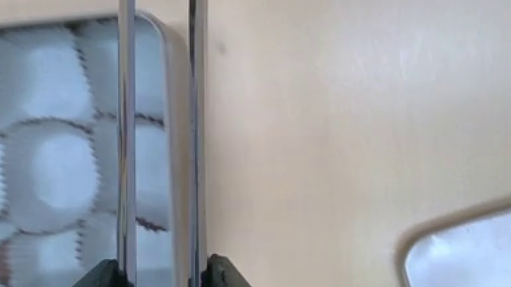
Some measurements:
Question: Suppose the image were accidentally flipped top-to-bottom. On which side of centre would the paper cup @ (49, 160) then be, left or right?
Answer: left

Question: If this photo were rotated 180 degrees, would the paper cup end up left of centre?
Answer: no

